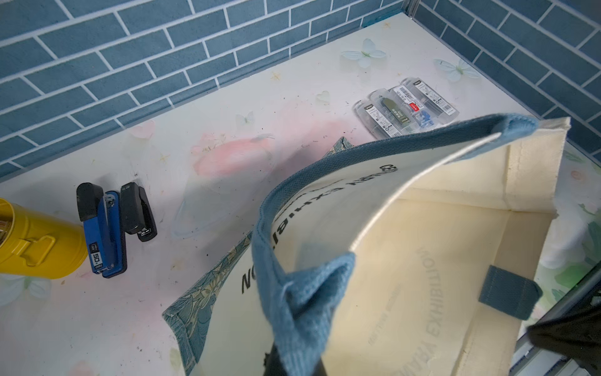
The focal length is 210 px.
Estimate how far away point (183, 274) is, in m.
0.364
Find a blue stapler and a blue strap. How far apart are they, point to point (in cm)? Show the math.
Blue stapler: pixel (97, 204), depth ≈ 36.4 cm
Blue strap: pixel (510, 293), depth ≈ 22.4 cm
Gap in the image plane ≈ 57.9 cm
Depth gap = 36.4 − 22.4 = 14.0 cm
Distance = √(gap in the image plane² + depth gap²) = √(57.9² + 14.0²) = 59.6 cm
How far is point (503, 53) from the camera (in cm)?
55.4
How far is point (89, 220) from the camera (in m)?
0.351
